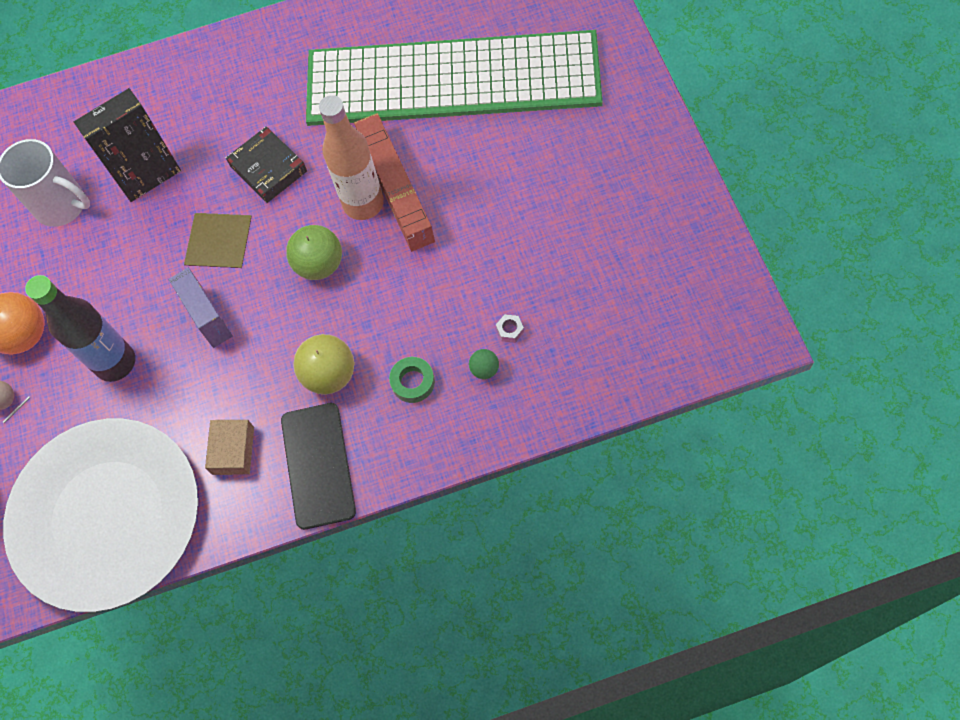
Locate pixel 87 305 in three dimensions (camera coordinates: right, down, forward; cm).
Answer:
(-48.7, -6.8, 134.2)

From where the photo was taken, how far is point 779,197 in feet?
8.427

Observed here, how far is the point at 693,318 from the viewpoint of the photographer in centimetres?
143.8

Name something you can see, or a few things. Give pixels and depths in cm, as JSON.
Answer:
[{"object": "box", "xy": [266, 164], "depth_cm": 154.6}, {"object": "bottle", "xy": [349, 162], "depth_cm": 139.8}]

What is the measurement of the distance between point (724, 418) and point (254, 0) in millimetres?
1669

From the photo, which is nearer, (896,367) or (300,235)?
(300,235)

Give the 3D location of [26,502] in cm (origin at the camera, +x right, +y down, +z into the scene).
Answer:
(-58.2, 18.3, 138.9)

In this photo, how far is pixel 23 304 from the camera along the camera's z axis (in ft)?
4.732

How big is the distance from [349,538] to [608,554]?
55.5cm

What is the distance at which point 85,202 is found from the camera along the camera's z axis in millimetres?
1513

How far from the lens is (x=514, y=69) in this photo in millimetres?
1593

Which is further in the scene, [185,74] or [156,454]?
[185,74]

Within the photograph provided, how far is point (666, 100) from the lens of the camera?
61.81 inches

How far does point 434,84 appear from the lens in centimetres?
158.9

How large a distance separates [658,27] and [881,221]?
75.9 cm

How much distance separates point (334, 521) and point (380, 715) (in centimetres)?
97.5

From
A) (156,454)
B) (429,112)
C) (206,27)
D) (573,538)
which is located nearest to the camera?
(156,454)

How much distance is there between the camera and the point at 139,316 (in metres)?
1.498
